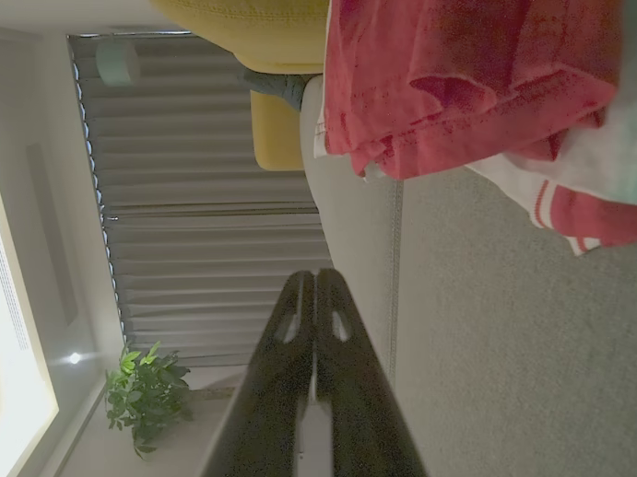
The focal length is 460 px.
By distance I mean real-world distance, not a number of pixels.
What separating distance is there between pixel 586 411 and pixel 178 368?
12.562 feet

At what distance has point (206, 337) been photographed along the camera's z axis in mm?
4376

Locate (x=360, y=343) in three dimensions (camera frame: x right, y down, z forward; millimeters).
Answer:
(8, 19, 81)

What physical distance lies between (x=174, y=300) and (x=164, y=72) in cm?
201.6

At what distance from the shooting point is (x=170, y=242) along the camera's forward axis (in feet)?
13.346

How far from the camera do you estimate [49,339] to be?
357.7cm

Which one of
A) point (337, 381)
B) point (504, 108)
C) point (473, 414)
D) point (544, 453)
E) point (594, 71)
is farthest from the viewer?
point (473, 414)

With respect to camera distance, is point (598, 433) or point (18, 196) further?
point (18, 196)

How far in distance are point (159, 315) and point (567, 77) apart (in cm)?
450.7

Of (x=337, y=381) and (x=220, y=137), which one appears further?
(x=220, y=137)

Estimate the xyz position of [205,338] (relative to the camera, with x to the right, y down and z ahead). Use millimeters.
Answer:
(-1105, 976, 4381)

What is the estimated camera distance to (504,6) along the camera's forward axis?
0.403ft

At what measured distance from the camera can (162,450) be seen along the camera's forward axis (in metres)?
3.418

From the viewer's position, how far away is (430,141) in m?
0.163

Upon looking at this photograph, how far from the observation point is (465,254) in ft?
0.873

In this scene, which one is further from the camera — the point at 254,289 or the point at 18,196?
the point at 254,289

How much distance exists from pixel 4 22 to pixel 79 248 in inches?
76.24

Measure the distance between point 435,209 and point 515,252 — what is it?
104 millimetres

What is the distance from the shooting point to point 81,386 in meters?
4.053

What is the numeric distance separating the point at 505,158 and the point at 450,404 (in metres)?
0.177

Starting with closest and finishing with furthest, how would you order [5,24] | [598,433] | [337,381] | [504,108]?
1. [337,381]
2. [504,108]
3. [598,433]
4. [5,24]

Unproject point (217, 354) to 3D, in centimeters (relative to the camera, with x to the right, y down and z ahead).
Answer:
(-100.5, 115.7, 445.3)

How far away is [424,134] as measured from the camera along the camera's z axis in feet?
0.536
